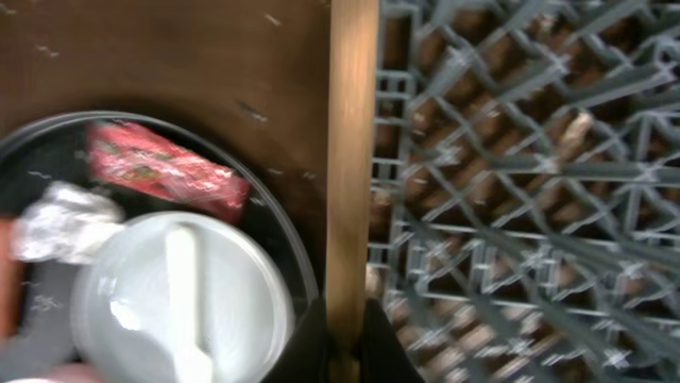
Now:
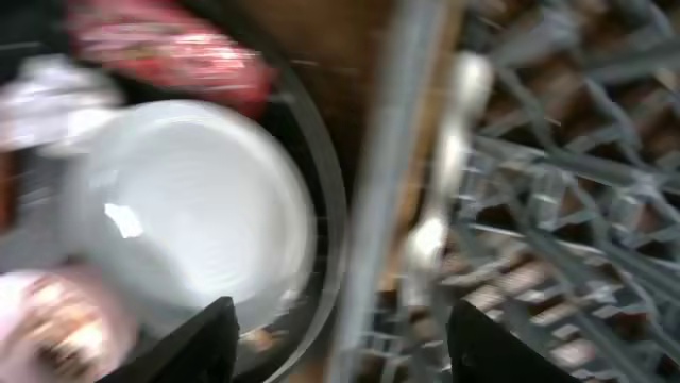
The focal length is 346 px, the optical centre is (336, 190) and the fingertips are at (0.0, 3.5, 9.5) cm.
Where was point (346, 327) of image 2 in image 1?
out of view
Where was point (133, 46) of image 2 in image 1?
[135, 169]
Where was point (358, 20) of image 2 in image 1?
[311, 138]
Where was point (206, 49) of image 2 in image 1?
[193, 169]
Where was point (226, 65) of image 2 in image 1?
[209, 181]
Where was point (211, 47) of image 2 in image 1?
[197, 168]
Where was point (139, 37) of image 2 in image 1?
[141, 162]
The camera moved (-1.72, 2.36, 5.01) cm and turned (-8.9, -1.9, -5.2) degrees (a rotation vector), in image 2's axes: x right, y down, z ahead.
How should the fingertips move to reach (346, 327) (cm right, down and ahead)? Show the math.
Match in image 1: out of view, so can't triangulate
Depth by eye ≈ 18.6 cm
Right of the camera = (x - centre x) · depth / focal length = (346 - 336) · 18.6 / 346 = 0.5 cm
Down from the camera = (y - centre y) · depth / focal length = (327 - 190) · 18.6 / 346 = 7.4 cm
From the fingertips = (right, down, depth) - fingertips = (0.5, 7.4, 18.6) - (0.0, 3.5, 9.5) = (0.5, 3.9, 9.1) cm
Between the fingers? no
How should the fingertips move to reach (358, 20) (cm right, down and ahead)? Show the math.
Match in image 1: (311, 138)
Lens distortion: small
Corrected for the turn = (311, 138) rotated by (8.9, 1.9, 5.2) degrees = (329, 80)
Shift in y = 80 - 20 = 60 px
Pixels from centre = 80 - 190 = -110 px
Depth = (focal length · move down - pixels from centre · move ahead) / shift = (346 · 2.36 - (-110) · 5.01) / 60 = (816.56 - (-551.1)) / 60 = 1367.66 / 60 = 22.8 cm
Right of the camera = (x - centre x) · depth / focal length = (358 - 336) · 22.8 / 346 = 1.4 cm
Down from the camera = (y - centre y) · depth / focal length = (20 - 190) · 22.8 / 346 = -11.2 cm
From the fingertips = (right, down, depth) - fingertips = (1.4, -11.2, 22.8) - (0.0, 3.5, 9.5) = (1.4, -14.7, 13.3) cm
Between the fingers? no
